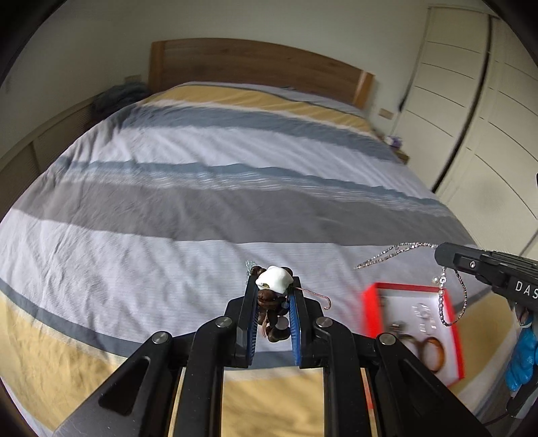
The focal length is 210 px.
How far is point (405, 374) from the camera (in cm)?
4.9
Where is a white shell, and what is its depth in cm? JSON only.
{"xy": [275, 278], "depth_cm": 9.9}
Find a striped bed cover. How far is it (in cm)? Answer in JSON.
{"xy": [133, 238], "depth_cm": 29.6}
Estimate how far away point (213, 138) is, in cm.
63.6
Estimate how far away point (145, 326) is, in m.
0.208
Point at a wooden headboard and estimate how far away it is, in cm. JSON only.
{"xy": [212, 60], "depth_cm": 111.6}
